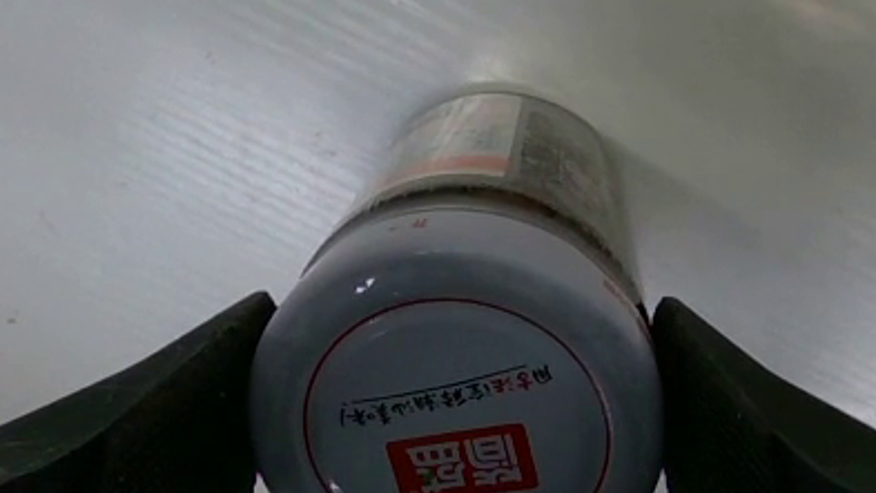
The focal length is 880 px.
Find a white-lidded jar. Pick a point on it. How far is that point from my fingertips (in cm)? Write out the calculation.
Where the fingertips would meet: at (462, 316), depth ≈ 14.9 cm
White-lidded jar: at (455, 387), depth ≈ 12.3 cm
Forward = object depth - fingertip depth = 12.3 - 14.9 = -2.6 cm
Right of the fingertips ≈ 0.0 cm
Down from the fingertips ≈ 0.7 cm
Straight-line distance = √(forward² + right² + down²) = √((-2.6)² + 0.0² + 0.7²) = 2.7 cm
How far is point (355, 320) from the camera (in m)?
0.121
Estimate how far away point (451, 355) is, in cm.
12.1
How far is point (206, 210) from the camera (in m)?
0.220
